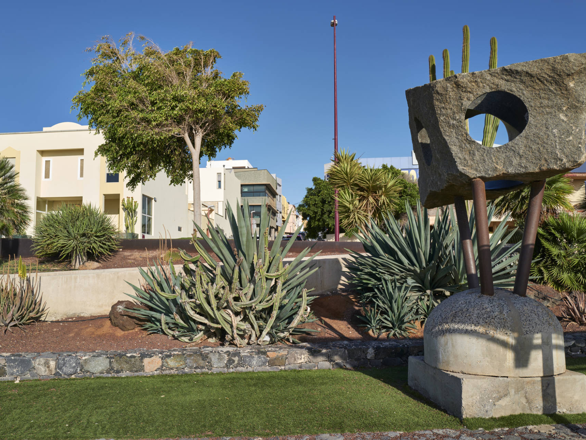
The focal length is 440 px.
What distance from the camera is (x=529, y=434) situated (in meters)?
3.61

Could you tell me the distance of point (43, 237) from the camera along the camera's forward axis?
1357cm

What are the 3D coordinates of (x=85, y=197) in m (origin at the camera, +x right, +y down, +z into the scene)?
(-11.66, -1.25, 24.36)

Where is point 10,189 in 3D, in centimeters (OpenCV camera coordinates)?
(-922, -98, 1409)

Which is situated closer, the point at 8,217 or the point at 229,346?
the point at 229,346

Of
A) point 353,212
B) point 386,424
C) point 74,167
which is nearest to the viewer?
point 386,424

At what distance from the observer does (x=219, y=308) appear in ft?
20.7

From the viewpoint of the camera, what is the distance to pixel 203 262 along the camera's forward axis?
1158cm

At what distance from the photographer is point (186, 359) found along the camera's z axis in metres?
5.75

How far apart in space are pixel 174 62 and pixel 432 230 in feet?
43.6

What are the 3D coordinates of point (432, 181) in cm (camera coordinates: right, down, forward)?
(163, -45, 515)

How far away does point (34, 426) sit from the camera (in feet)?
12.9

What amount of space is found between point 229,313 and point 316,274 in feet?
12.1

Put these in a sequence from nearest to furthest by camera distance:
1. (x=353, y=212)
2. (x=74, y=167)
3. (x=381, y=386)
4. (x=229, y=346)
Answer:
(x=381, y=386)
(x=229, y=346)
(x=353, y=212)
(x=74, y=167)

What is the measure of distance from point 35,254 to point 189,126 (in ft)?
23.8

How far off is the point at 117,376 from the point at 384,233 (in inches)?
204

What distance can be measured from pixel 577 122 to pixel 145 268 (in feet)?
30.1

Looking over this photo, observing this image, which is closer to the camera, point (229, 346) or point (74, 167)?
point (229, 346)

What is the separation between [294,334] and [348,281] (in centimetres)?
271

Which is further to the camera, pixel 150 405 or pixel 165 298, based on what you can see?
pixel 165 298

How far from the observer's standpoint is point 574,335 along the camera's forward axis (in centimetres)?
653

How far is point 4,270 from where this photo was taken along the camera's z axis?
12.7 metres

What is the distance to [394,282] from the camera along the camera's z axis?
24.8 feet
